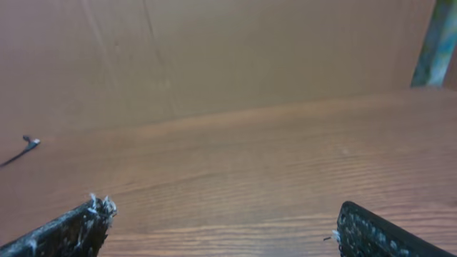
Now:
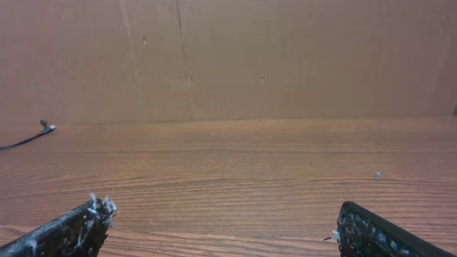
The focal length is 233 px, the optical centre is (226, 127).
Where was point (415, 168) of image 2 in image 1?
[376, 143]
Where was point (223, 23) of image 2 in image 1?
[193, 23]
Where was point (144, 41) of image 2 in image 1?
[117, 47]
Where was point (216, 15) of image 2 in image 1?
[184, 16]
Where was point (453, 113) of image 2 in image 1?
[411, 85]
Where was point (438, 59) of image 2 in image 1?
[393, 39]
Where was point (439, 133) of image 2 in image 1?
[397, 107]
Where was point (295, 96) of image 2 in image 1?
[269, 85]
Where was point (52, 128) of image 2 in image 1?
[36, 142]
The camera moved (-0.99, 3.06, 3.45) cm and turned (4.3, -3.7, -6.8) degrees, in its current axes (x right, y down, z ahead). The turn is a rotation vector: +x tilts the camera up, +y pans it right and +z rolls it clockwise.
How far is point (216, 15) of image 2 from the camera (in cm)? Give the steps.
Same point in image 1: (184, 16)
Lens distortion: small
With the camera's turn undone = (184, 16) rotated by (-4.3, 3.7, 6.8) degrees = (212, 34)
Shift in y = 34 - 15 = 19 px
Pixels from centre = 34 - 127 = -93 px
Depth = (focal length * move down - pixels from centre * move ahead) / shift = (233 * 3.06 - (-93) * 3.45) / 19 = (712.98 - (-320.85)) / 19 = 1033.83 / 19 = 54.4 cm
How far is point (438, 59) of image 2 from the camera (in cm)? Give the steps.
Same point in image 1: (393, 39)
Lens distortion: small
With the camera's turn undone = (393, 39) rotated by (-4.3, 3.7, 6.8) degrees = (421, 76)
Shift in x = 421 - 438 = -17 px
Pixels from centre = 421 - 226 = 195 px
Depth = (focal length * move right - pixels from centre * move ahead) / shift = (233 * (-0.99) - 195 * 3.45) / (-17) = (-230.67 - 672.75) / (-17) = -903.42 / (-17) = 53.1 cm
